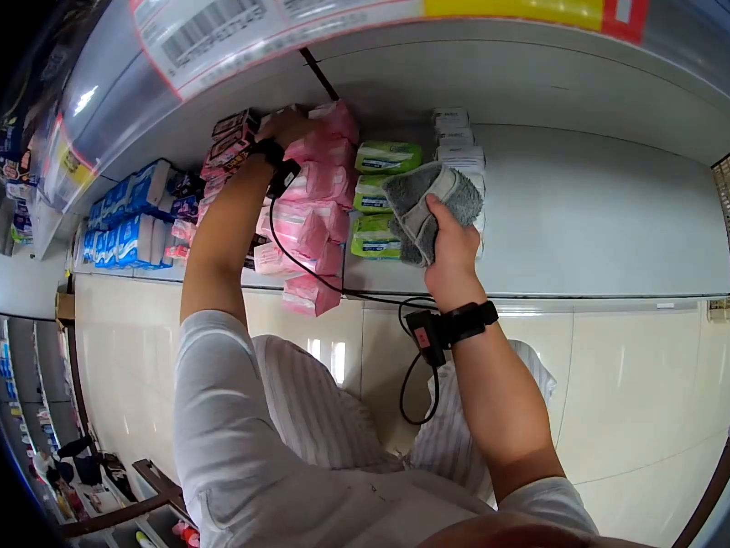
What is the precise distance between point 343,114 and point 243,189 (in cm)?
34.5

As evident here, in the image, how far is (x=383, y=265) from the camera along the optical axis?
0.60 meters

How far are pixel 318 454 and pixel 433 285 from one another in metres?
0.35

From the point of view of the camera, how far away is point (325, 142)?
535mm

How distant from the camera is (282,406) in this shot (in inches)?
16.32

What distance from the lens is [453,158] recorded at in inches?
19.69

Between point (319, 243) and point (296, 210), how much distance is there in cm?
9.0

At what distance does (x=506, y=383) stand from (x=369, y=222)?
1.194ft

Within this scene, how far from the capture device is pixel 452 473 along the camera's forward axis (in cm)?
33.3

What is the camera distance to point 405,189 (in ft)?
1.18

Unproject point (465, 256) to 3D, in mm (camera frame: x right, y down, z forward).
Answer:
(117, -20, 313)

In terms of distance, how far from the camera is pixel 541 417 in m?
0.24

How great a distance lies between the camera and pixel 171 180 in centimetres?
81.6

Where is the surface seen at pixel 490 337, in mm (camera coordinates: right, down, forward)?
(135, 70, 279)

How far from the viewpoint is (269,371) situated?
42.6cm

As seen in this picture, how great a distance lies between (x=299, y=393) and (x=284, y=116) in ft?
1.66

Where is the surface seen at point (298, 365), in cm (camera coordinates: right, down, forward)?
(-11.9, 15.8, 46.1)
